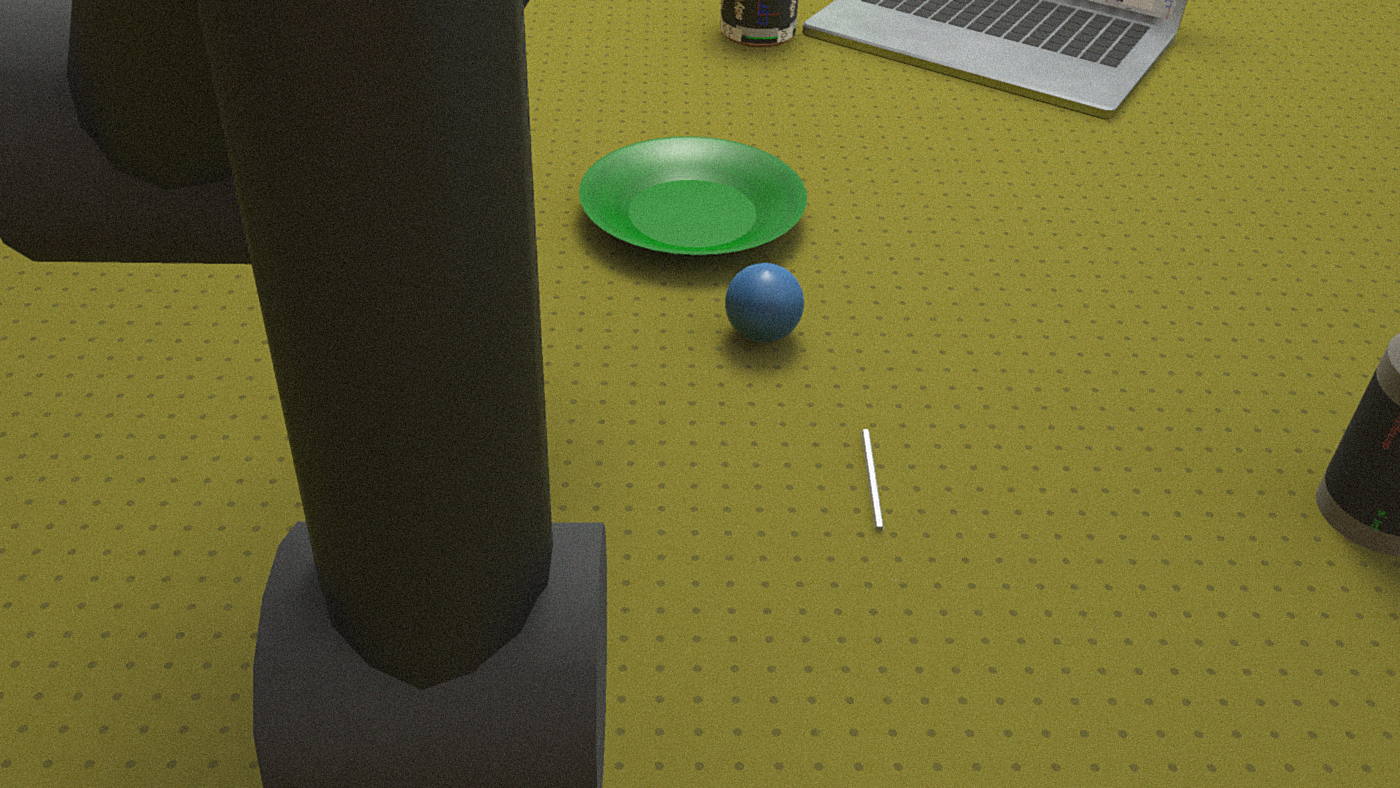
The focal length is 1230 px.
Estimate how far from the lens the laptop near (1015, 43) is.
1176 mm.
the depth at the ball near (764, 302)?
786 mm.
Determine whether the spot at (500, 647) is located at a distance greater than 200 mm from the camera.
Yep.
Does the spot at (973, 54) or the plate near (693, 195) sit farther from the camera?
The spot at (973, 54).
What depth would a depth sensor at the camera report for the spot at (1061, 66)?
1140 mm.
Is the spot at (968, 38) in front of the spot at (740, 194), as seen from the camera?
Nope.
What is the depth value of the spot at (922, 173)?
1003 mm.
